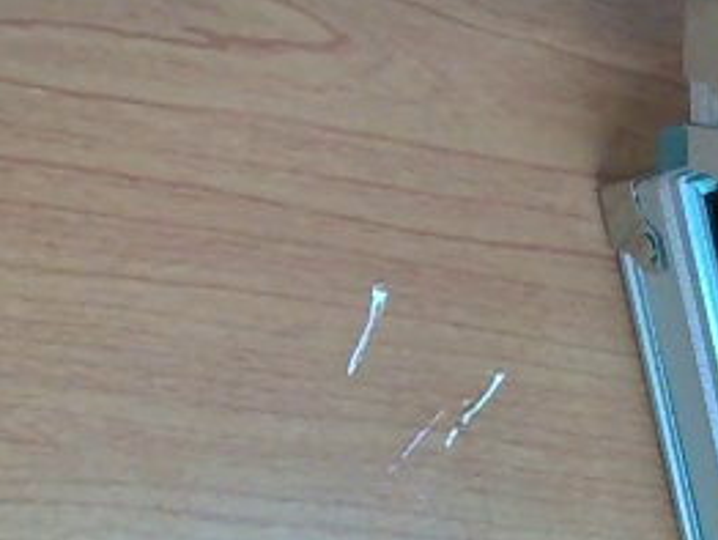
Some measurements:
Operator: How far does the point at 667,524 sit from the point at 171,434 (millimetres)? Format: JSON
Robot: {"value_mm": 116}
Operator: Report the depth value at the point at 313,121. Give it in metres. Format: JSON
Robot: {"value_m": 0.215}
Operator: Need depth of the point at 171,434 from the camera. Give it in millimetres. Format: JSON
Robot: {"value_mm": 210}
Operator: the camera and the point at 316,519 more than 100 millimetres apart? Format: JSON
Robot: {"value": true}
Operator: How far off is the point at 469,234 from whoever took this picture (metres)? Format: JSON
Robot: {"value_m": 0.227}
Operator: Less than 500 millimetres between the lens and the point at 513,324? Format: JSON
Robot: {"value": true}
